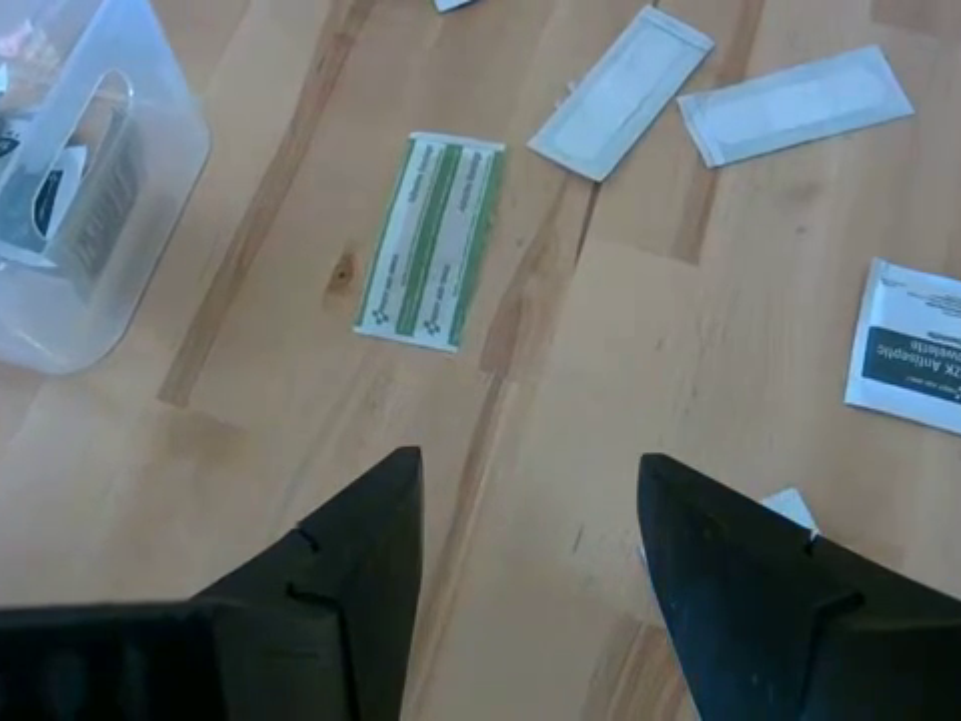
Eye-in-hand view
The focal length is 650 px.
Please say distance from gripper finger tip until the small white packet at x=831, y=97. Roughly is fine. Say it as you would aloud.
twenty-four centimetres
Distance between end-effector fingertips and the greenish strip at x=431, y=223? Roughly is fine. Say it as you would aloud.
sixteen centimetres
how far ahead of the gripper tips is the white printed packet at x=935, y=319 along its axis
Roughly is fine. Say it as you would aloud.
thirteen centimetres
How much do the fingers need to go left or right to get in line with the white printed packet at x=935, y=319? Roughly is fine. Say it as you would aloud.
fifteen centimetres to the right
